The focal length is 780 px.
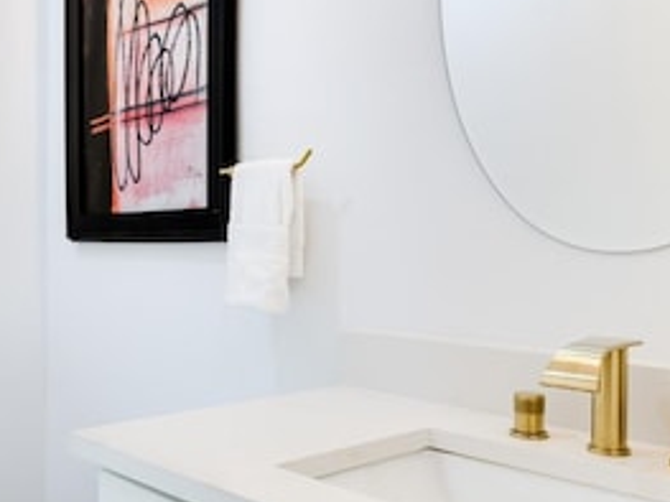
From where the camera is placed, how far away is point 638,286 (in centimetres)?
99

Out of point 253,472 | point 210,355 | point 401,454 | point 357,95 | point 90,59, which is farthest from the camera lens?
point 90,59

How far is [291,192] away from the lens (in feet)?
4.18

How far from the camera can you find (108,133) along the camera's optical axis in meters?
1.75

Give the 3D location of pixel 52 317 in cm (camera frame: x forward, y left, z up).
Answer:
(199, 75, -17)

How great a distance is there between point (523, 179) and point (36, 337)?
1.42 meters

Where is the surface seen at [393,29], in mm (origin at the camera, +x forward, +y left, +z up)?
(1229, -85, 340)

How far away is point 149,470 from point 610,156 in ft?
2.20

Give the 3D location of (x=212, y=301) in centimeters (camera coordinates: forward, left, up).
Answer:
(151, 24, -10)

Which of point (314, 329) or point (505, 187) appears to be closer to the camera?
point (505, 187)

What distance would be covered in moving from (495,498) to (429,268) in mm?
362

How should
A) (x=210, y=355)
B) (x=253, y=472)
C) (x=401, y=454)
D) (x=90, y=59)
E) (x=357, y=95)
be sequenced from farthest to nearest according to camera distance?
(x=90, y=59) → (x=210, y=355) → (x=357, y=95) → (x=401, y=454) → (x=253, y=472)

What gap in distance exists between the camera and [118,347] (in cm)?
175

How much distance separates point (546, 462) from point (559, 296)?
0.24 meters

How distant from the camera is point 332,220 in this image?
132cm

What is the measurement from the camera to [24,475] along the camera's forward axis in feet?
6.46

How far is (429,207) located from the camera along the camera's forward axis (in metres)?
1.18

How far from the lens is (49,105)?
6.51 feet

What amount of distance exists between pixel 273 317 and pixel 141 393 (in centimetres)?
47

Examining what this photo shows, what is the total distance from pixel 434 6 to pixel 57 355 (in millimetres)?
1331

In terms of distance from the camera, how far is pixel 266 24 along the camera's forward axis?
1.42 metres

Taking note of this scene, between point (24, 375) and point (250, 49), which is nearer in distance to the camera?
point (250, 49)

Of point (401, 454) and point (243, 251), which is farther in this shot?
point (243, 251)
